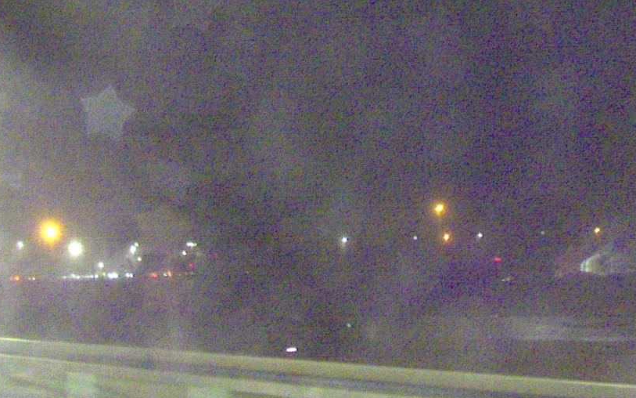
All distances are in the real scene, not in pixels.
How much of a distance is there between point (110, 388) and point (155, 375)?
2473 mm

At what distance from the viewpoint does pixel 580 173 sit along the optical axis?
11.4 metres

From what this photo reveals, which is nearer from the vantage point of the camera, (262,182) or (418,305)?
(418,305)

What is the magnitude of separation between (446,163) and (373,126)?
4.96 ft

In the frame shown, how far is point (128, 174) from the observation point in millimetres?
21681

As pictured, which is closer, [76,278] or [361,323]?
[361,323]

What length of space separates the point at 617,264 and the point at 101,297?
29.0 ft

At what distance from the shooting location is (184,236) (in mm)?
22082

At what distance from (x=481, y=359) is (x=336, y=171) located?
5.72m

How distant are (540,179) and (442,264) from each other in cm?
189

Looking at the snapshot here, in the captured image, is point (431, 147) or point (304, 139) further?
point (304, 139)

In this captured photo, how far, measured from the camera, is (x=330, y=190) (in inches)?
565

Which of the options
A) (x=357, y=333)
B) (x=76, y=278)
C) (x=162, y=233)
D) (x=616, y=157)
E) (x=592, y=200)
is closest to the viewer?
(x=592, y=200)

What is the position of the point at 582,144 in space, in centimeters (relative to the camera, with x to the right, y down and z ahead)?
(418, -82, 1346)

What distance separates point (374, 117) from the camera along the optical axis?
47.2 feet

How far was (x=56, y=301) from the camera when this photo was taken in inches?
613

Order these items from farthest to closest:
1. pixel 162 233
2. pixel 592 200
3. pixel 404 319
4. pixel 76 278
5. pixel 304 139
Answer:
pixel 162 233, pixel 76 278, pixel 304 139, pixel 592 200, pixel 404 319

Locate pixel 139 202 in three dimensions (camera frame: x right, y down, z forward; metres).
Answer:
(-5.20, 0.07, 22.28)

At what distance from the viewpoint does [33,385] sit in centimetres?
967

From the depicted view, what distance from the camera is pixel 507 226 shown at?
36.8 ft

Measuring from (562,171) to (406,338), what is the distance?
3.27m

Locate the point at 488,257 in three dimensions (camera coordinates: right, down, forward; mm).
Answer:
(2370, 821, 11492)

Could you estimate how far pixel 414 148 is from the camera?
1441cm
